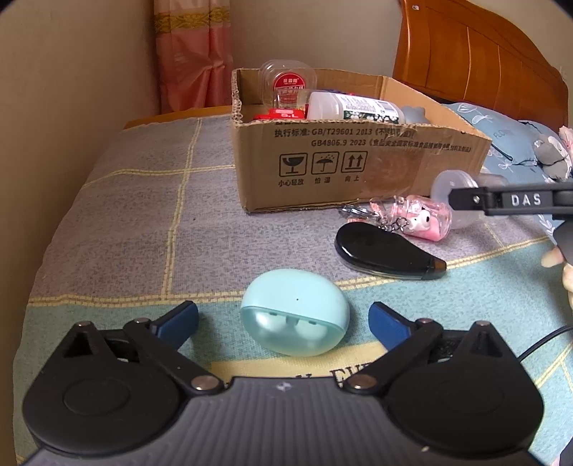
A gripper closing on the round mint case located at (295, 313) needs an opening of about 5.8 cm.
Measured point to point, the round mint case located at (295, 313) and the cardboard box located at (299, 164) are 10.6 cm apart.
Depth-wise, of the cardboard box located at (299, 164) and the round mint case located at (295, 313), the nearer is the round mint case.
